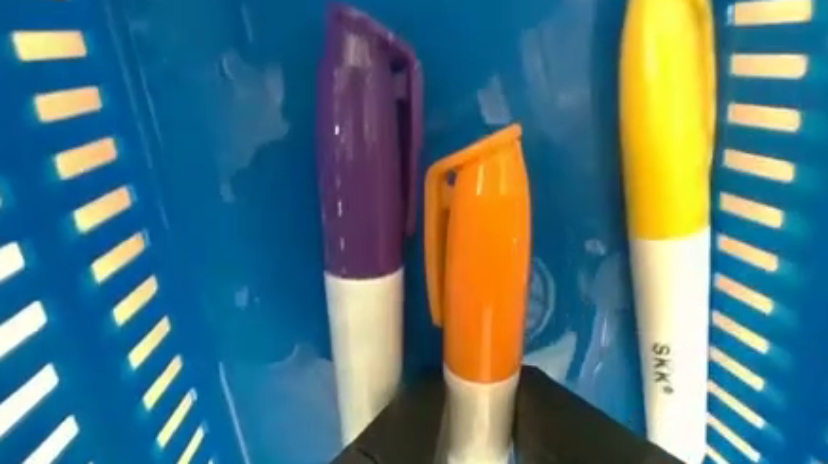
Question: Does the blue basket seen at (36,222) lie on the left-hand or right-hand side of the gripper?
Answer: Left.

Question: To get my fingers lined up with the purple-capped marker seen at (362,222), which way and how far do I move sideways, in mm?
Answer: Left: 19 mm.

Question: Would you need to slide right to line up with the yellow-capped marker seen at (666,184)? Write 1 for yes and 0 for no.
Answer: 1

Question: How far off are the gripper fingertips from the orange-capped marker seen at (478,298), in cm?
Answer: 2.7 cm.

